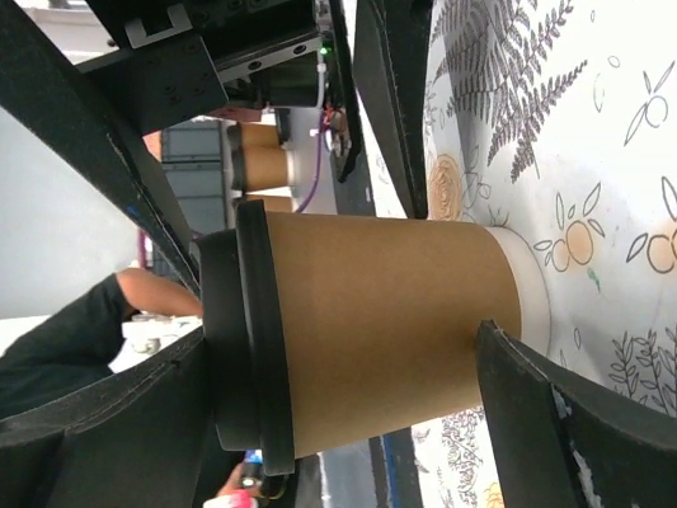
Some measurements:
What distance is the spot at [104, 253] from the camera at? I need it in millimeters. 2549 millimeters.
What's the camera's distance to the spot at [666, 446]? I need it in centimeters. 5.9 centimeters.
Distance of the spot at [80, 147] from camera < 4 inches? No.
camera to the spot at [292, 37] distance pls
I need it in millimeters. 207 millimeters.
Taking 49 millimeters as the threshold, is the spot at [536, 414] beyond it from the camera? Yes.
